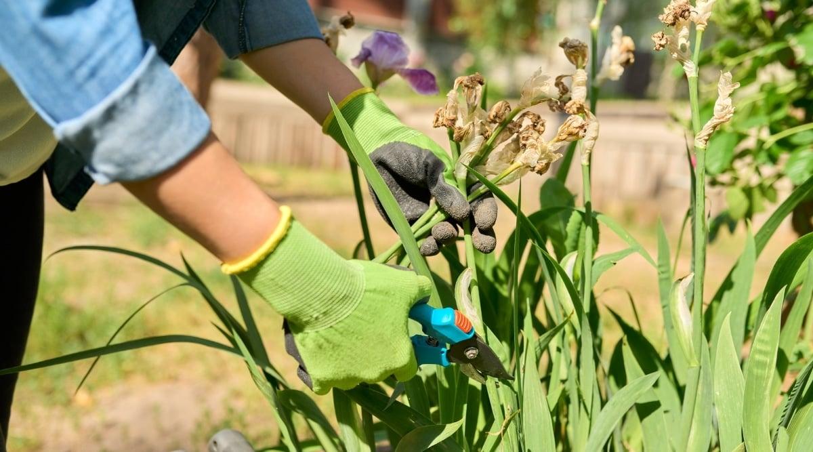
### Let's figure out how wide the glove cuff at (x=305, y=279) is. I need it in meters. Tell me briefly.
0.092 m or so.

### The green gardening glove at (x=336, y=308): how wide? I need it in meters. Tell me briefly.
Probably around 0.103 m.

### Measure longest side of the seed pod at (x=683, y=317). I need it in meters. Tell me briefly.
Around 0.080 m long.

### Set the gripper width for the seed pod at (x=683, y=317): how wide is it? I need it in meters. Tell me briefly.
Around 0.018 m across.

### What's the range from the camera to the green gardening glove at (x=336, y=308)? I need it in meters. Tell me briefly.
Roughly 1.003 m.

